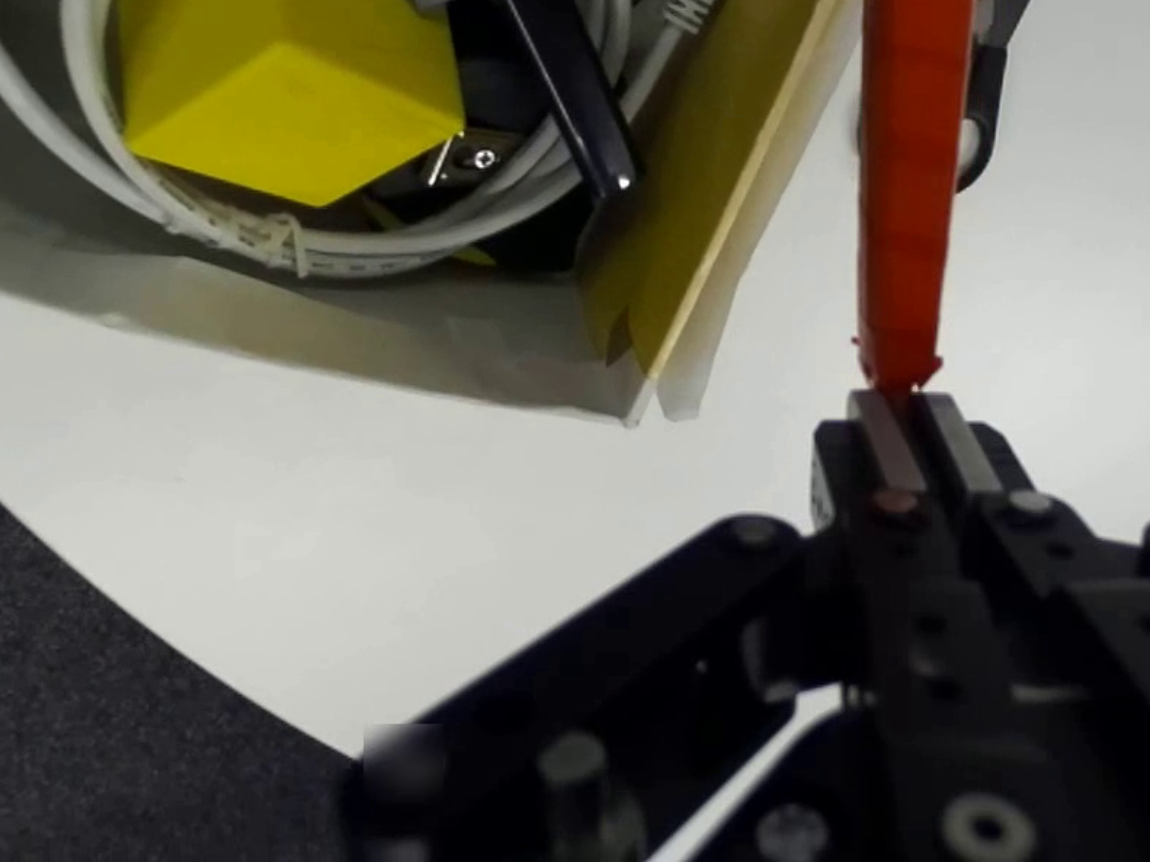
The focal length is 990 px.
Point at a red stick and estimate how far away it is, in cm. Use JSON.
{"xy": [922, 76], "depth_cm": 13.9}
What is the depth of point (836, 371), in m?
0.387
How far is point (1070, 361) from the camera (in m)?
0.413
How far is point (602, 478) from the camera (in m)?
0.385
